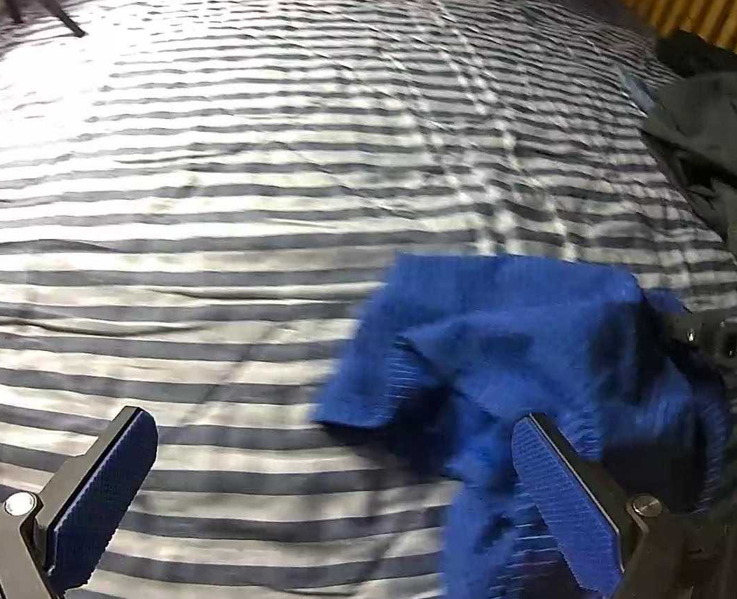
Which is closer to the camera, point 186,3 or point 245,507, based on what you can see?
point 245,507

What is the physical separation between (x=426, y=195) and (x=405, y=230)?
0.116 feet

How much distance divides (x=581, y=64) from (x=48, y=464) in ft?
2.084

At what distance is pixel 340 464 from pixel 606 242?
0.238m

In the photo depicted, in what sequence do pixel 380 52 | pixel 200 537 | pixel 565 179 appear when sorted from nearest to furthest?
1. pixel 200 537
2. pixel 565 179
3. pixel 380 52

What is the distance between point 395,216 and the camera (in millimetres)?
264

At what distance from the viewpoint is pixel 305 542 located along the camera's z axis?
0.168 meters

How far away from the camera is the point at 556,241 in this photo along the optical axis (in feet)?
0.893

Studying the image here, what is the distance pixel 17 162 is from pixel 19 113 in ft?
0.268

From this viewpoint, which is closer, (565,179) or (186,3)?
(565,179)

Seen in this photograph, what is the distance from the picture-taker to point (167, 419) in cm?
18.5

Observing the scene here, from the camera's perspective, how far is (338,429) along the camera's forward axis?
0.644ft

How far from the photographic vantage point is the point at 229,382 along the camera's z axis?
0.200m

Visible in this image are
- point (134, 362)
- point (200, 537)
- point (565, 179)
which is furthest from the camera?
point (565, 179)

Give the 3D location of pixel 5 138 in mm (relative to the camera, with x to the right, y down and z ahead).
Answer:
(-318, -141, 260)

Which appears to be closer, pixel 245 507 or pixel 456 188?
pixel 245 507

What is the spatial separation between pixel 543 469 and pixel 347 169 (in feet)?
0.761

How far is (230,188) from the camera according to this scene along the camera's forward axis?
0.850 feet

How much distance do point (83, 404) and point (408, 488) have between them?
16.5cm

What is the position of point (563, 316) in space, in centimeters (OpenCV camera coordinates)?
(8.7, 0.8, 17.9)

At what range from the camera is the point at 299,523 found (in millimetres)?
172

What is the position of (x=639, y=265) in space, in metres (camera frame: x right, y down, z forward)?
(0.203, -0.023, 0.276)

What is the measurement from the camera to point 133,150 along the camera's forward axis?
0.876ft
